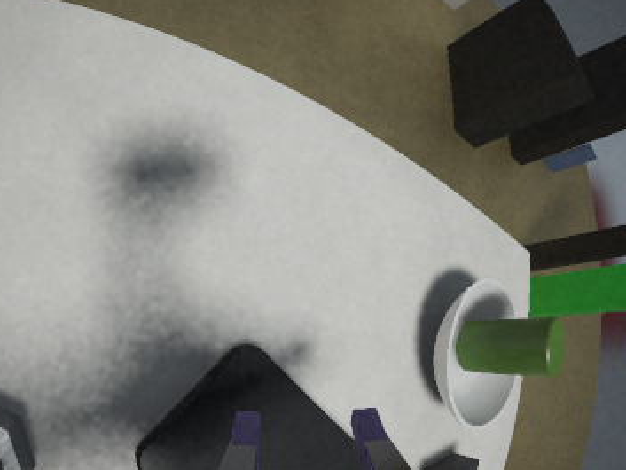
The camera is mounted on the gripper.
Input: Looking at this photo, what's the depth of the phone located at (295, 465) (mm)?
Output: Approx. 136 mm.
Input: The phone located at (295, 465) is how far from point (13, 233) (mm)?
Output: Approx. 164 mm.
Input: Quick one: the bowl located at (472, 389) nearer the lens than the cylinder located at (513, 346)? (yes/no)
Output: No.
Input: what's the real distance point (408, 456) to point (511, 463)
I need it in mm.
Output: Approx. 2173 mm.
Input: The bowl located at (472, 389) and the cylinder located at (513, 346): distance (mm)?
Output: Approx. 61 mm.
